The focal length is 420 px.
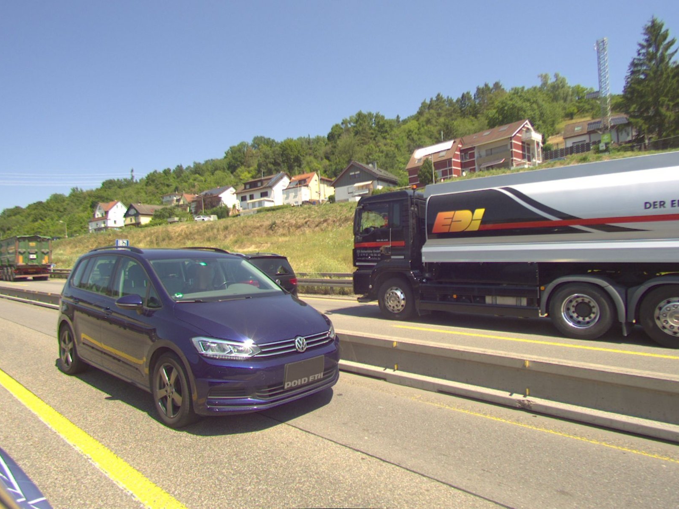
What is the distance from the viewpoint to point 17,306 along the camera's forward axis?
15.0 metres

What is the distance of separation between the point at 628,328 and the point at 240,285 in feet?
20.8

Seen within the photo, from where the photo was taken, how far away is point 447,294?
30.7 ft

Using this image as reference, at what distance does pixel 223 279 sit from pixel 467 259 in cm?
511

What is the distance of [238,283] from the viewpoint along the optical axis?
563 centimetres

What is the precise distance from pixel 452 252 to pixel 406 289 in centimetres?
140

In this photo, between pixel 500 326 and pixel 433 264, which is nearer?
pixel 500 326

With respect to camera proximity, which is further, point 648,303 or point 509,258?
point 509,258

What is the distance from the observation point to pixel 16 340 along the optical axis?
26.4ft

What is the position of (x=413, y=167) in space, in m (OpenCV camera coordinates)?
(13.15, -14.80, 74.35)

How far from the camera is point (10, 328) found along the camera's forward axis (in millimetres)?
9653

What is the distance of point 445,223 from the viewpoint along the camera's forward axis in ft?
31.2

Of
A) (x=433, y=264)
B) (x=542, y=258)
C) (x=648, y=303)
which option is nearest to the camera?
(x=648, y=303)

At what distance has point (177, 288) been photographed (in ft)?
17.0

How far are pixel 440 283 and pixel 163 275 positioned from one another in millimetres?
5918

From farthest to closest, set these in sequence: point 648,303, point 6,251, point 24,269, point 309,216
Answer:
point 309,216, point 6,251, point 24,269, point 648,303

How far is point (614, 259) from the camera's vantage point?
7.03m

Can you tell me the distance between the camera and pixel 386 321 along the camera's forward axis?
990cm

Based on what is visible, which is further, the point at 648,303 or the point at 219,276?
the point at 648,303

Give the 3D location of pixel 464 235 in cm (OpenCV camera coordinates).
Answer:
(260, -38, 875)

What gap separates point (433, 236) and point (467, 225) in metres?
0.89

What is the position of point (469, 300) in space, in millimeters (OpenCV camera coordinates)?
(2696, 918, 8810)

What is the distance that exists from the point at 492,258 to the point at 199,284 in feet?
18.5
